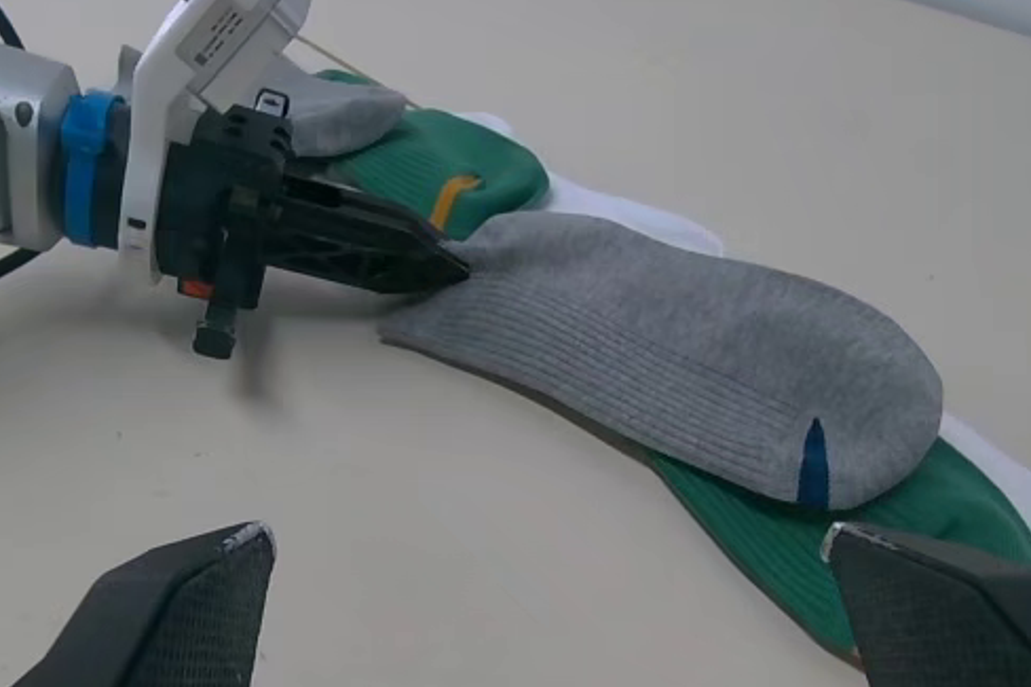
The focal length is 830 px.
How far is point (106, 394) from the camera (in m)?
0.275
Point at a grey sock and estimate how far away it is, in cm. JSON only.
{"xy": [755, 373], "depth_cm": 25.1}
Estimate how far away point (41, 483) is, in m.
0.248
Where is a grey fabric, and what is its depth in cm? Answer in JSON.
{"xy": [339, 119], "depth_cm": 36.1}
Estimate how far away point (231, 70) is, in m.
0.246
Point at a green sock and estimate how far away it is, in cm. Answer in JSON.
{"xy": [947, 499], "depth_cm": 21.7}
